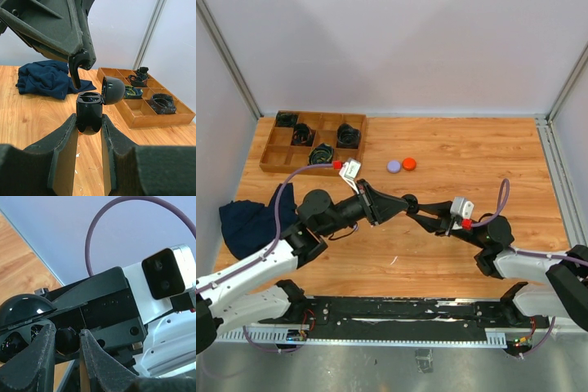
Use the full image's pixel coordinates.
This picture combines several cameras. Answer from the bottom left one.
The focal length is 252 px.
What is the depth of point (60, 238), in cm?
77.1
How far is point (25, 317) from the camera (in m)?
0.16
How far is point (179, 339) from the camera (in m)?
0.43
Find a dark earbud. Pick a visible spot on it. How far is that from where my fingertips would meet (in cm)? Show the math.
Where the fingertips would meet: at (67, 333), depth ≈ 14.9 cm
Dark earbud: at (67, 341), depth ≈ 14.2 cm
Ahead = object depth - fingertip depth = 14.2 - 14.9 = -0.7 cm
Right of the fingertips ≈ 0.0 cm
Down from the fingertips ≈ 0.4 cm
Straight-line distance = sqrt(ahead^2 + right^2 + down^2) = sqrt((-0.7)^2 + 0.0^2 + 0.4^2) = 0.8 cm
